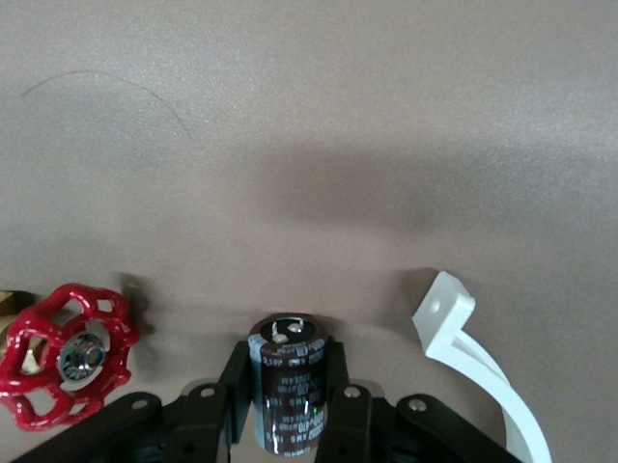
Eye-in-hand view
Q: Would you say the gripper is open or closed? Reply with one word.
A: Closed
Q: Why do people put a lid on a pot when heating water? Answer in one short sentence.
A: A lid traps heat so the water boils faster.
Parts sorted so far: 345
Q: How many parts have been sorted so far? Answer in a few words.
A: 345 parts
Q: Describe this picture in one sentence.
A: A black gripper is around a dark cylindrical capacitor on a plain grayish surface, with a red handwheel valve on the left and a curved white plastic part on the right.
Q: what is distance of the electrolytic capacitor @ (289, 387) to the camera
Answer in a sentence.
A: That's 13.6 cm.
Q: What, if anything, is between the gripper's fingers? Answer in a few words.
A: A dark cylindrical capacitor
